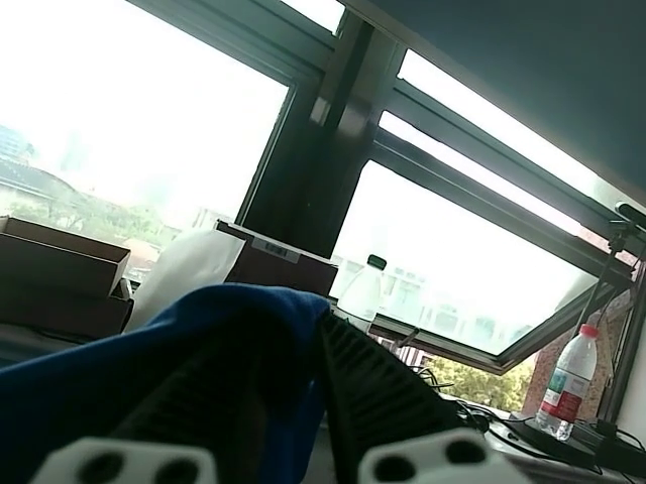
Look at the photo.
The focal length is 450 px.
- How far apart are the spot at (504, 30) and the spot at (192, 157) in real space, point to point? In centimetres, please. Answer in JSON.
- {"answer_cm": 52.2}
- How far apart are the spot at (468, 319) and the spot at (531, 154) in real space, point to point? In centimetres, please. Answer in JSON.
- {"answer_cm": 46.2}
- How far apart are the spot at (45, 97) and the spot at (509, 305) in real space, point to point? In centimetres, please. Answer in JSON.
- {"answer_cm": 110.3}
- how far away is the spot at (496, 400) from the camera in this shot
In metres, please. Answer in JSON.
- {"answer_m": 1.283}
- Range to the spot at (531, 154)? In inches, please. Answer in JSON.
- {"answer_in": 36.3}
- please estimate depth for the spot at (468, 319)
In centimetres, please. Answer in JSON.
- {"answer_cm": 118.5}
